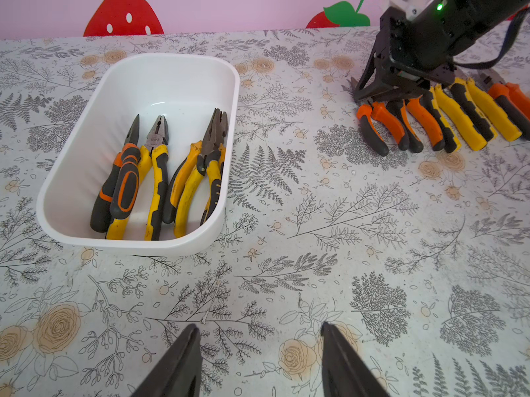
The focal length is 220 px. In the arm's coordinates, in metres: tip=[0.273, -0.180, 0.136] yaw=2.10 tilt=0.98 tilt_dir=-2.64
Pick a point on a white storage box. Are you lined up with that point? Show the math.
White storage box: pixel (177, 78)
Where the gripper would land if lowered vertically: (263, 335)
Error right in the picture ≈ -0.115 m
Error up in the picture ≈ 0.281 m
Picture right, in the arm's axes = (cos(yaw), sin(yaw)) = (cos(2.10), sin(2.10)) = (-0.505, 0.863)
Picture up, in the arm's axes = (-sin(yaw), cos(yaw)) = (-0.863, -0.505)
Move = error right × picture right + error up × picture up = -0.115 × (-0.505, 0.863) + 0.281 × (-0.863, -0.505) = (-0.184, -0.241) m
Target = tip + move = (0.273, -0.180) + (-0.184, -0.241) = (0.089, -0.421) m
Length of the move = √((-0.184)² + (-0.241)²) = 0.303 m
Lined up (within 0.02 m)? 0.303 ≥ 0.02, so no
